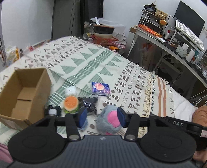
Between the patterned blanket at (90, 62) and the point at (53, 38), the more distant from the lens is the point at (53, 38).
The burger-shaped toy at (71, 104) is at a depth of twenty-nine centimetres.
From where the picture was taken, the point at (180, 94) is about seventy-six centimetres away.
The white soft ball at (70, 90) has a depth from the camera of thirty-two centimetres.
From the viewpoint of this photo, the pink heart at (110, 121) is twenty-four centimetres away.
